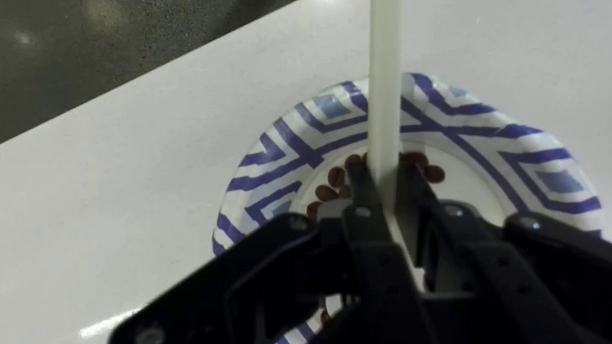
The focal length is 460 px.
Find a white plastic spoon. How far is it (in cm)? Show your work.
Position in the image: (384, 64)
Endpoints: (368, 103), (399, 102)
Span in the image = √((399 − 368)² + (103 − 102)²) = 31 px
Real span ≈ 1.0 cm
Distance = focal length × real span ÷ span in the image = 460 × 1.0 ÷ 31 = 14.8 cm
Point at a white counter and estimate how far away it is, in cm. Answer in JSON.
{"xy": [117, 159], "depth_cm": 23.4}
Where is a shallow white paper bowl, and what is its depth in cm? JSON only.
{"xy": [549, 184], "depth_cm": 16.7}
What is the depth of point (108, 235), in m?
0.234
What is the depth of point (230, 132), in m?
0.222
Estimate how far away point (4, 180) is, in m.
0.248
